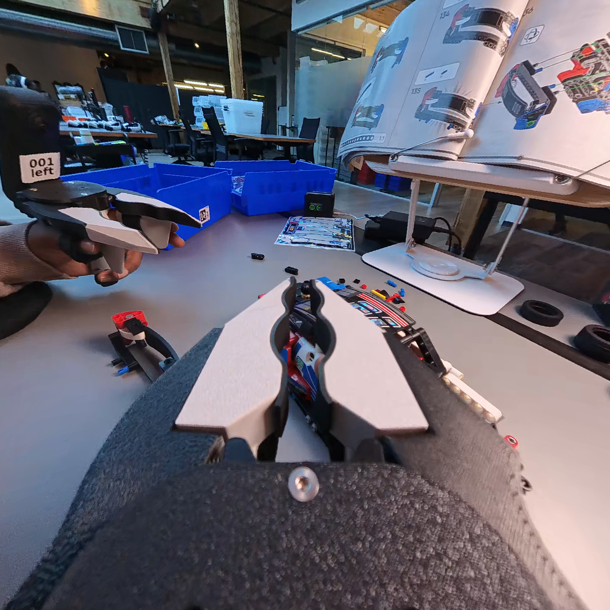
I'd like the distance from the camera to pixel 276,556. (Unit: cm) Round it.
~4cm
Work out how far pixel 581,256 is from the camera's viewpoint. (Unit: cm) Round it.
~246cm
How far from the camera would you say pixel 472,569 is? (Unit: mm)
~40mm
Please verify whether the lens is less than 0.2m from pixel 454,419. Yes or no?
yes
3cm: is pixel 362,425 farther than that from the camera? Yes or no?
yes
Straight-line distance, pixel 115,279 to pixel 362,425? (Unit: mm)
~364mm
